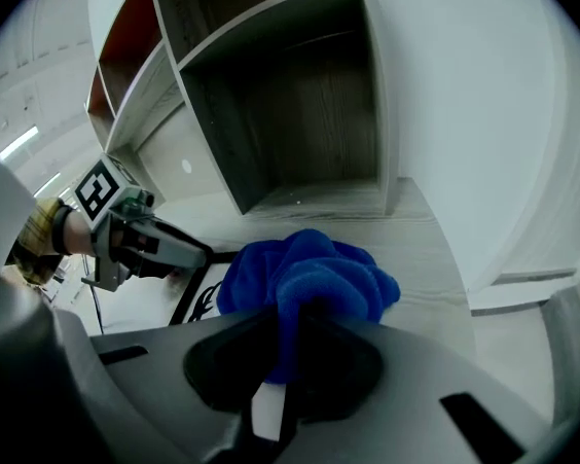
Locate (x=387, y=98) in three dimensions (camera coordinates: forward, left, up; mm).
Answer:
(102, -93, 125)

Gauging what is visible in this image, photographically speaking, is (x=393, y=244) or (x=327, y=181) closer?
(x=393, y=244)

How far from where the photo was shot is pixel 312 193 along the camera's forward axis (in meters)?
0.285

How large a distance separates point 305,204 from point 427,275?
0.200 metres

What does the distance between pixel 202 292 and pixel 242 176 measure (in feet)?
0.699

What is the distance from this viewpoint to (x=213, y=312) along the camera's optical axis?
14.4cm

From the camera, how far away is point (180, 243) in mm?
164

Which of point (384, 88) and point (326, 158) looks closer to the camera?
point (384, 88)

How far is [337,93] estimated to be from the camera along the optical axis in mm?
200

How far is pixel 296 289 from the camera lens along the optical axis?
9.9 centimetres

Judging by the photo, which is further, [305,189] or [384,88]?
[305,189]

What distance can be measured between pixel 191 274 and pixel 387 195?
28.7 cm

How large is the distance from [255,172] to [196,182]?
294mm

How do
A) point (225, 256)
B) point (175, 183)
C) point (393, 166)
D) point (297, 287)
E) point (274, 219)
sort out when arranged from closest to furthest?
1. point (297, 287)
2. point (393, 166)
3. point (225, 256)
4. point (274, 219)
5. point (175, 183)

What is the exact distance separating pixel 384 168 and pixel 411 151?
133mm

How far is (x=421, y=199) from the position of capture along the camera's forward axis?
0.195m

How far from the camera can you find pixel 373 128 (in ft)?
0.720

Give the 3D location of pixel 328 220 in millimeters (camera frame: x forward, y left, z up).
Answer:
(217, -55, 16)

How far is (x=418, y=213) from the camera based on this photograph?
0.581 ft

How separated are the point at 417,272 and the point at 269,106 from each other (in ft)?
1.149

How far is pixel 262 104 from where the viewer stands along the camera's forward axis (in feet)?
0.813

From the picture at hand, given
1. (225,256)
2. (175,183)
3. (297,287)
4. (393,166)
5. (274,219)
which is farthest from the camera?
(175,183)

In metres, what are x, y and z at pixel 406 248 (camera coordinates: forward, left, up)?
(0.147, -0.128, -0.020)
